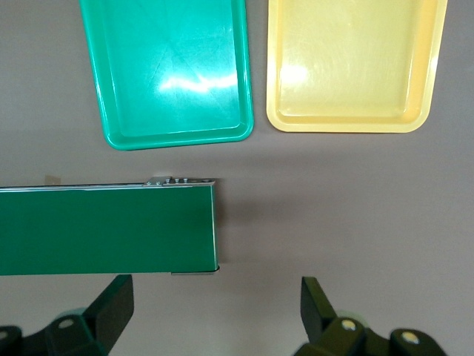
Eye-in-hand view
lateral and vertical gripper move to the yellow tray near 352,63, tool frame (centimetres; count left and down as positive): -20.2, -21.4
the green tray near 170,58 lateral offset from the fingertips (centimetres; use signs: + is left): 9.9
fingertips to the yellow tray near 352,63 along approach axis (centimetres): 33.1
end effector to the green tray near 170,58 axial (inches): 13.3
